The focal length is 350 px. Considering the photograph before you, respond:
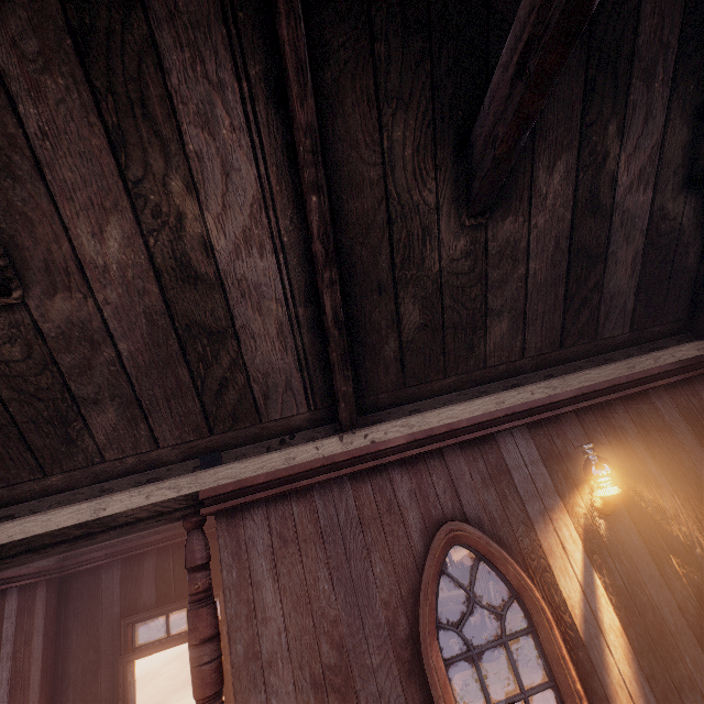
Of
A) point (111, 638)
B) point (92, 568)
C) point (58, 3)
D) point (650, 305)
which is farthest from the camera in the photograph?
point (92, 568)

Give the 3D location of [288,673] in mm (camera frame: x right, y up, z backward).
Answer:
(-507, -2582, -2824)

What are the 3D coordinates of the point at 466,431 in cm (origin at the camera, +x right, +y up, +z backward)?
(121, -84, -369)

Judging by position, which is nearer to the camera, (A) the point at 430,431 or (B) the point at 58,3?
(B) the point at 58,3

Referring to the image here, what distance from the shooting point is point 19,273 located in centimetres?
267

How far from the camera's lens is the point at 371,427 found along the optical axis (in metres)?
3.62

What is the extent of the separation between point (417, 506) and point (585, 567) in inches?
64.2

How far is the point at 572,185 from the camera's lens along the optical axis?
3486mm

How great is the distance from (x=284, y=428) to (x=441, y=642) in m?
11.4

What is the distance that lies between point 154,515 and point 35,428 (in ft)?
4.18

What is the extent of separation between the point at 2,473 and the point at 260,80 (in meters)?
3.98

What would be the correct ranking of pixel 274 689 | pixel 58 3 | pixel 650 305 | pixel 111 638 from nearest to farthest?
pixel 58 3 < pixel 274 689 < pixel 650 305 < pixel 111 638

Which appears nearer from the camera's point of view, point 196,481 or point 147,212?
point 147,212

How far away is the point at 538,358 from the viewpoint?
13.5 ft

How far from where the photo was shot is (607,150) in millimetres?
3447

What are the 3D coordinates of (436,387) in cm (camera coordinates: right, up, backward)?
(94, -40, -393)

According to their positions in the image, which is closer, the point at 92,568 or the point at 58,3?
the point at 58,3

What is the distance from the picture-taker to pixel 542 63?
2.18 metres

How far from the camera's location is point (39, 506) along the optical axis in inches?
129

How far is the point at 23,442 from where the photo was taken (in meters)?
3.10

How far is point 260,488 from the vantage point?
333 cm

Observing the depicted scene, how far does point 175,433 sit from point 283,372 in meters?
1.19

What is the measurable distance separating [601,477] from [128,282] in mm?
4600
